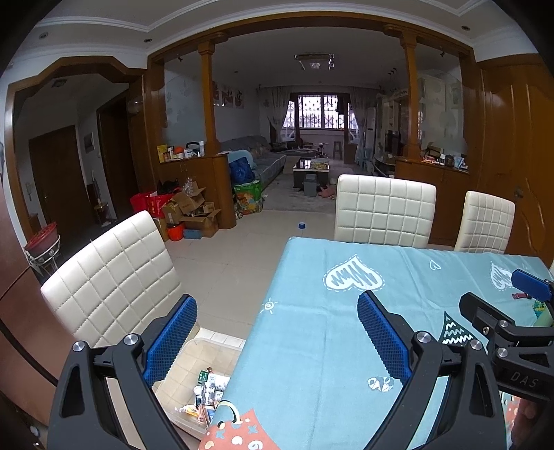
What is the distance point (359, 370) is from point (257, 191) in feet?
8.536

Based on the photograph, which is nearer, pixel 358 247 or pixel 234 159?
pixel 358 247

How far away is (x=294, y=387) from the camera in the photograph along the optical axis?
11.72 inches

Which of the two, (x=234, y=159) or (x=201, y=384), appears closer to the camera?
(x=201, y=384)

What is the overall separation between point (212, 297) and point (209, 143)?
1.569 m

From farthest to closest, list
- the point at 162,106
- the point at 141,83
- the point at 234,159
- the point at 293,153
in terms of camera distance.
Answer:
the point at 293,153, the point at 234,159, the point at 162,106, the point at 141,83

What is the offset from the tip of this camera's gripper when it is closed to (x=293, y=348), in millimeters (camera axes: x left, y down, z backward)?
(-32, 184, -241)

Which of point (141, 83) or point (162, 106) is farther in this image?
point (162, 106)

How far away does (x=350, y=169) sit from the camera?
4827 mm

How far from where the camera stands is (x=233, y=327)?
1280 mm

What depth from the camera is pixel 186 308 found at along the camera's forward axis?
10.2 centimetres

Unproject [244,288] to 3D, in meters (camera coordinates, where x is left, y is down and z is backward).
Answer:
(0.258, 0.412, -1.606)

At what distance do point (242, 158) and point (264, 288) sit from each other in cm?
186.0

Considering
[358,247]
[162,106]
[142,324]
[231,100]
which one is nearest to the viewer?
[142,324]

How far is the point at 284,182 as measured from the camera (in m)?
3.976

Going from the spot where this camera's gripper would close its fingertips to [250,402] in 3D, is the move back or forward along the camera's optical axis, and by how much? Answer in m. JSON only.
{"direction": "forward", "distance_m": 0.143}

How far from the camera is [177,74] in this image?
81.34 inches

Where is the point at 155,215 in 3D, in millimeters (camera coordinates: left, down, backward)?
(1407, -226, -2166)

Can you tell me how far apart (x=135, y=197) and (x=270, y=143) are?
4.234 meters

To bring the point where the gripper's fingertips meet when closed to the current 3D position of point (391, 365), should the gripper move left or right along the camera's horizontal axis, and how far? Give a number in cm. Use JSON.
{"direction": "right", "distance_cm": 5.0}

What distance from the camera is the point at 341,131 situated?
5.057 metres

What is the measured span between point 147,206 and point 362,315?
8.572 feet

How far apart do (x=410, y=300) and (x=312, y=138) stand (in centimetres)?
563.2

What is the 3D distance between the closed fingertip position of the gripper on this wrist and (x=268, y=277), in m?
1.618

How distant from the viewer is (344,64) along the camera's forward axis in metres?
3.014

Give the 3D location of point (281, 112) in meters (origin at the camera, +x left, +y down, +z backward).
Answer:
(-0.105, -3.365, -5.130)

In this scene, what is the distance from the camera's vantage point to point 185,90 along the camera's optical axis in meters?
1.985
